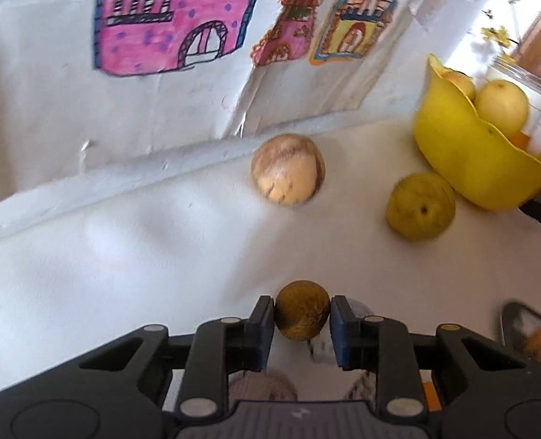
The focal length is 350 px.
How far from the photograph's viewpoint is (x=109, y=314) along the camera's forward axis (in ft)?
0.45

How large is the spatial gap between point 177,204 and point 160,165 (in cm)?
2.4

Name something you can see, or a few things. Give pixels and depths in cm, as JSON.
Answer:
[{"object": "metal tray", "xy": [511, 318], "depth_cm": 23.4}, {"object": "small brown fruit", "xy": [302, 309], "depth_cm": 13.7}]

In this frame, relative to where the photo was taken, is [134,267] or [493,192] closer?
[134,267]

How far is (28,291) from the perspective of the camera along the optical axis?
4.93 inches

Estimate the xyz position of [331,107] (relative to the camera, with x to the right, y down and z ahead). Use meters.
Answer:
(0.050, -0.094, 0.282)

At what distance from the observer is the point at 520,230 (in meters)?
0.37

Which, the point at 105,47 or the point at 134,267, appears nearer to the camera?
the point at 105,47

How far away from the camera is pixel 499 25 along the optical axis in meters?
0.31

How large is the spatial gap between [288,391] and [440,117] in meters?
0.30

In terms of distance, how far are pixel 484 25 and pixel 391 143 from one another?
0.20 metres

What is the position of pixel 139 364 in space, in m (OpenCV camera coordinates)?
(-0.031, 0.034, 0.074)

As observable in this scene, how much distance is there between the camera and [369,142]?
0.34 metres

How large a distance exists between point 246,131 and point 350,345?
0.15m

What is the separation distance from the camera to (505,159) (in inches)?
10.71

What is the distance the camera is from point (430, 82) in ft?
1.10

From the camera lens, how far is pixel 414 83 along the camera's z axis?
376 millimetres

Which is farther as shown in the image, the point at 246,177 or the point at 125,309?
the point at 246,177
